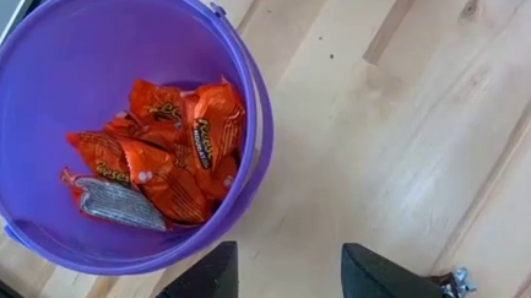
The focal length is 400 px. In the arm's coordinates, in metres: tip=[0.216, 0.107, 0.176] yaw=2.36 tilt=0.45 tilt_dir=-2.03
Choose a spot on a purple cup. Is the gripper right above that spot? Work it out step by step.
Purple cup: pixel (250, 101)
Where the gripper would land: (307, 234)
Offset right in the image ≈ -0.022 m
Offset up in the image ≈ 0.065 m
Image right, in the arm's axes = (cos(yaw), sin(yaw)) = (cos(2.36), sin(2.36)) = (-0.710, 0.704)
Image up, in the arm's axes = (-sin(yaw), cos(yaw)) = (-0.704, -0.710)
Move = offset right * image right + offset up * image up = -0.022 * (-0.710, 0.704) + 0.065 * (-0.704, -0.710) = (-0.030, -0.062) m
New position = tip + move = (0.216, 0.107) + (-0.030, -0.062) = (0.186, 0.045) m
Length of the move = sqrt((-0.030)^2 + (-0.062)^2) = 0.069 m
Lined up (within 0.02 m)? 0.069 >= 0.02, so no
